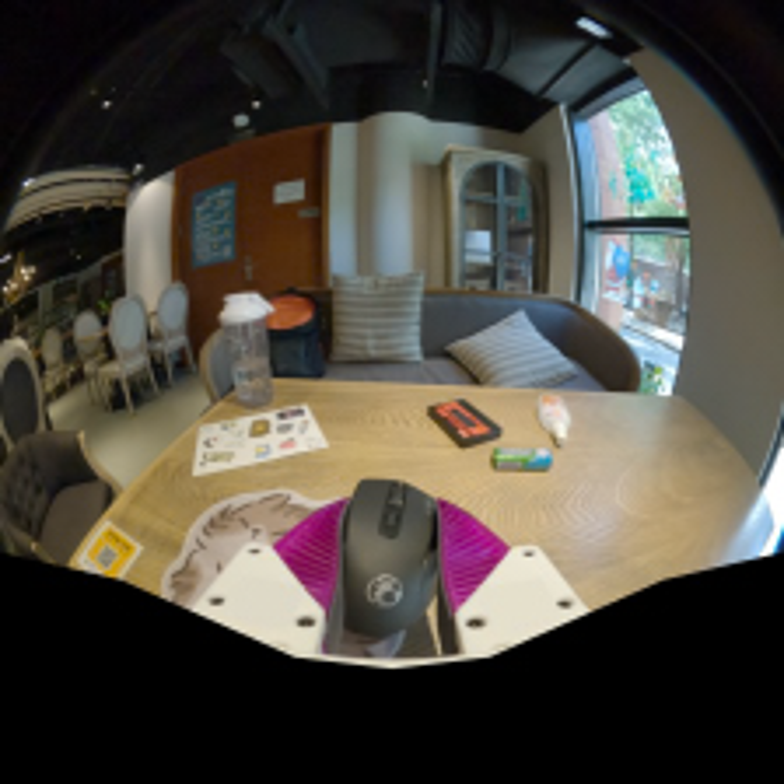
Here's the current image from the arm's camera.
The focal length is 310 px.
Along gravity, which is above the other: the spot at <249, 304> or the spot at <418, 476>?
the spot at <249, 304>
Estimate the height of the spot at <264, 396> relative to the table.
21 mm
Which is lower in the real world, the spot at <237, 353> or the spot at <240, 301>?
the spot at <237, 353>
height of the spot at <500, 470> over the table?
0 mm
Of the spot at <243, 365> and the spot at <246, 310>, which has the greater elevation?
the spot at <246, 310>
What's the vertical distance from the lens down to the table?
268 mm
